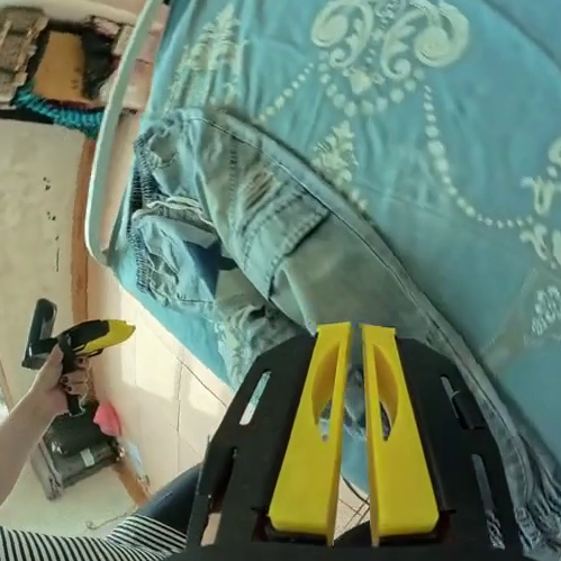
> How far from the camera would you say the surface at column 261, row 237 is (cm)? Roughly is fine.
Roughly 44 centimetres.
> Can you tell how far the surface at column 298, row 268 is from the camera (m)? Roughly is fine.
0.39 metres, roughly.
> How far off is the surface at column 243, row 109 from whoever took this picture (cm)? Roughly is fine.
Roughly 48 centimetres.
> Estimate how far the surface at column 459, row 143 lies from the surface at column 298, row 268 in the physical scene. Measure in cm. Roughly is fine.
roughly 23 centimetres
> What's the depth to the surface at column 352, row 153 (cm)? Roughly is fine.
36 centimetres or so.
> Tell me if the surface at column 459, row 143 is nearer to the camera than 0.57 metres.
yes
